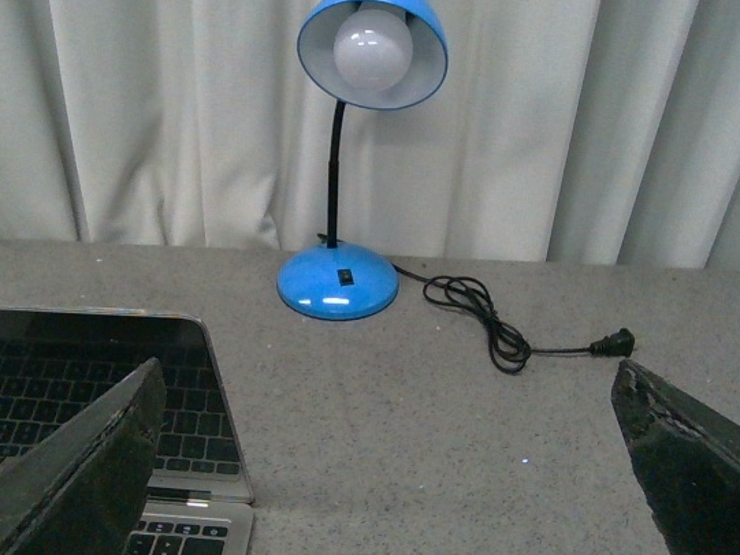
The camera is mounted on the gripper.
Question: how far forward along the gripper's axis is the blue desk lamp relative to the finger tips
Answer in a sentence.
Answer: Moving straight along its axis, the tool tip reaches the level of the blue desk lamp after 335 mm.

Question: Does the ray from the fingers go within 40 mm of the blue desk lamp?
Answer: Yes.

